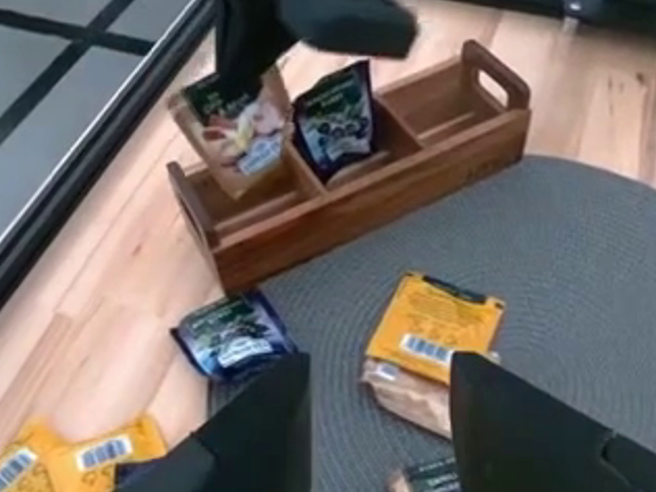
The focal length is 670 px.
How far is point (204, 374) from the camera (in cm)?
39.6
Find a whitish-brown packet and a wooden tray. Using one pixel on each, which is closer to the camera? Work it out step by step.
Whitish-brown packet: at (237, 127), depth ≈ 38.6 cm
Wooden tray: at (302, 231), depth ≈ 43.8 cm
Comparison: 38.6 < 43.8
Closer to the camera: whitish-brown packet
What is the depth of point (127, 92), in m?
0.546
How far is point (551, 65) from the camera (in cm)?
56.6
